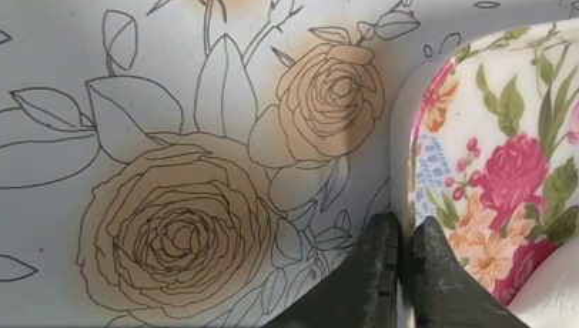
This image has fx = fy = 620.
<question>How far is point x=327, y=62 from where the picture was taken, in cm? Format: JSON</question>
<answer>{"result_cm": 13}</answer>
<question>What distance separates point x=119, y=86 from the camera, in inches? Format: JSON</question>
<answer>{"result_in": 4}</answer>
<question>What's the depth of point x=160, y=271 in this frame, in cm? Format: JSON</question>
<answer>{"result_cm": 13}</answer>
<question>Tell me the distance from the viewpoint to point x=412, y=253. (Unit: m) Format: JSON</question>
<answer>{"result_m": 0.12}</answer>
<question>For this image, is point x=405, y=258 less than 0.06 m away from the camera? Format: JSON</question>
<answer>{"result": false}</answer>
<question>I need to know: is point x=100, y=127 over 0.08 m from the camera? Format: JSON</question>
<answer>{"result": true}</answer>
